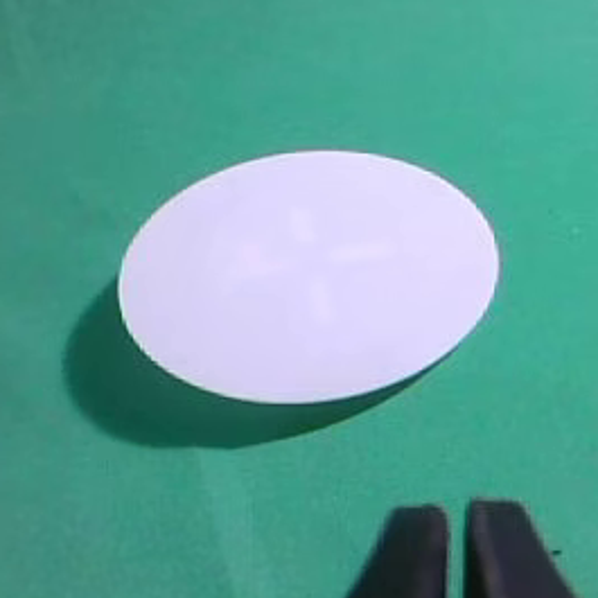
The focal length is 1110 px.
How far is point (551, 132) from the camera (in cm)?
39.4
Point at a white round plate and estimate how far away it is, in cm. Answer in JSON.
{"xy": [310, 276], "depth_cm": 34.4}
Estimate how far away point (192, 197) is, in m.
0.37
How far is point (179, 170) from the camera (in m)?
0.41
